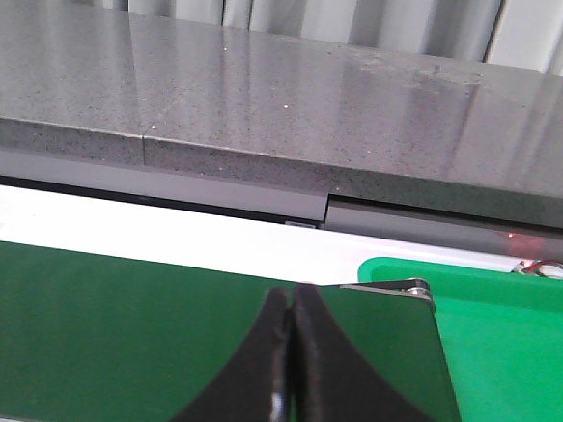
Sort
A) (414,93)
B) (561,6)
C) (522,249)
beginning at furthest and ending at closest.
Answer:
1. (561,6)
2. (414,93)
3. (522,249)

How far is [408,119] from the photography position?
69.5 centimetres

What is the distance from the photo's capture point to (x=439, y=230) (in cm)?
58.3

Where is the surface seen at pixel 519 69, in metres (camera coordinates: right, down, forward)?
(0.528, -0.316, 1.047)

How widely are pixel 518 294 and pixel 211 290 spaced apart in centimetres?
32.3

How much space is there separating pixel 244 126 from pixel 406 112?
0.875ft

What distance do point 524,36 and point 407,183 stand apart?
2.265ft

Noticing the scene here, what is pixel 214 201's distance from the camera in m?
0.593

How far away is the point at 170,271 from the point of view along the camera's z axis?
15.43 inches

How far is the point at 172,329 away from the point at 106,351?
1.74 inches

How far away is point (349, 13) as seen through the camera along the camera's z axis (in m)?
1.030

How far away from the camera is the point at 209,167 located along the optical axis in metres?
0.555

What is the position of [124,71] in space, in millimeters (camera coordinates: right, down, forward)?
(-238, -211, 720)

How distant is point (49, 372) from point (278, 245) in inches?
11.51

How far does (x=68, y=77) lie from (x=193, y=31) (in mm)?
391

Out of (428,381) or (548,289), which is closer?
(428,381)

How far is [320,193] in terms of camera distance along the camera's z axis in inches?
22.47

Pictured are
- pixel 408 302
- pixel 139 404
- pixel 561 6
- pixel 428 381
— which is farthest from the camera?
pixel 561 6

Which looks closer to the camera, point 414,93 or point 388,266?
point 388,266

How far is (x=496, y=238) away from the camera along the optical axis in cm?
57.9

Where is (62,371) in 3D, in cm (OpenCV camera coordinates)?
(-13.6, 10.0, 30.5)

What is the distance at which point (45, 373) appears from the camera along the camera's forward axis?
11.91 inches

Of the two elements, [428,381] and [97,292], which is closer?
[428,381]
